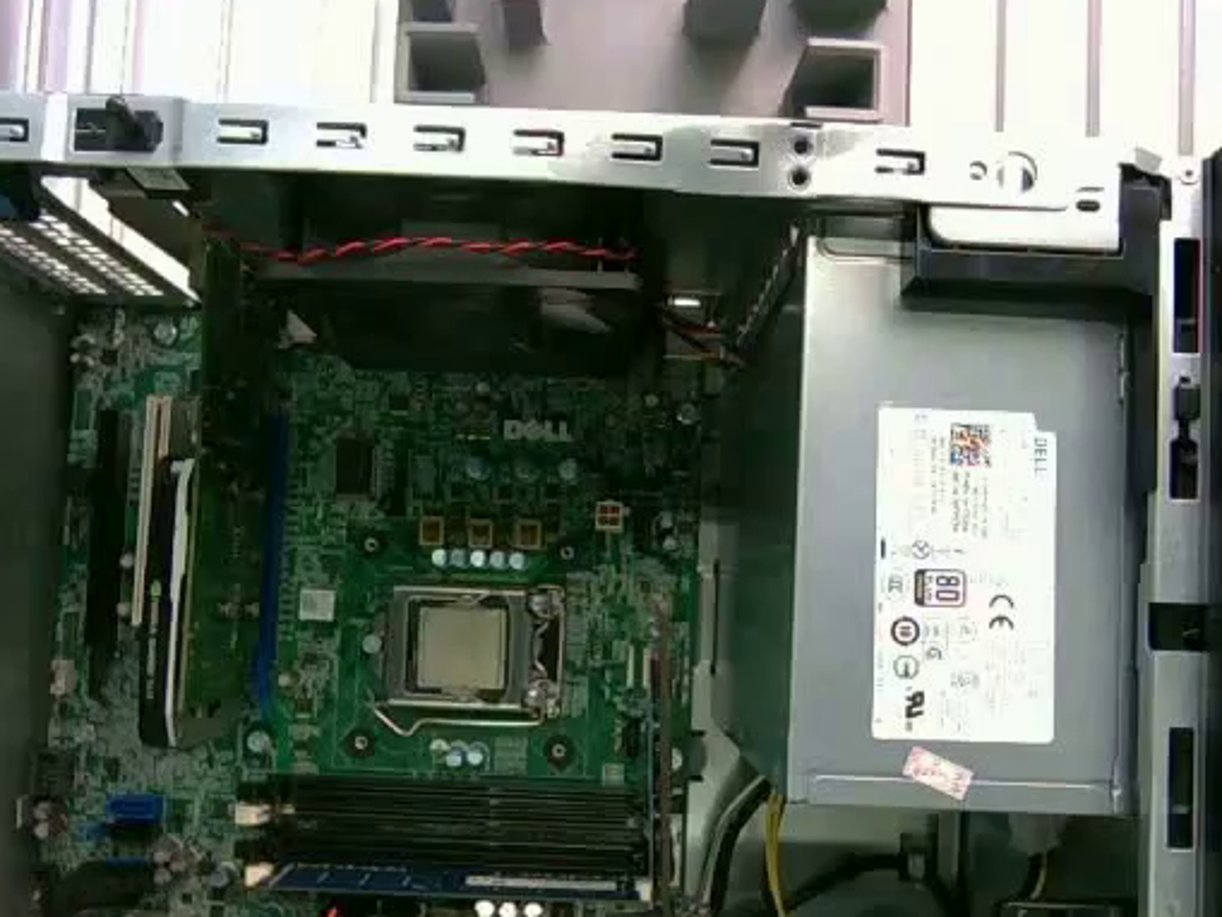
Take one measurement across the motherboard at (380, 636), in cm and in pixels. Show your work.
Physical size ≈ 24.2 cm
Opposite edges: (58, 601), (690, 670)
Apparent size = √((690 − 58)² + (670 − 601)²) = 636 px
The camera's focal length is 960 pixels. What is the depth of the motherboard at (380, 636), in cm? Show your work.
Depth = focal length × physical size / apparent size = 960 × 24.2 / 636 = 36.5 cm
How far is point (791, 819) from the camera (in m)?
0.369
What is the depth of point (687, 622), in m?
0.365
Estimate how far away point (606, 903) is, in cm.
35.3
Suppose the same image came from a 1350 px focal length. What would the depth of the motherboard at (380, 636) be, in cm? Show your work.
Depth = focal length × physical size / apparent size = 1350 × 24.2 / 636 = 51.4 cm
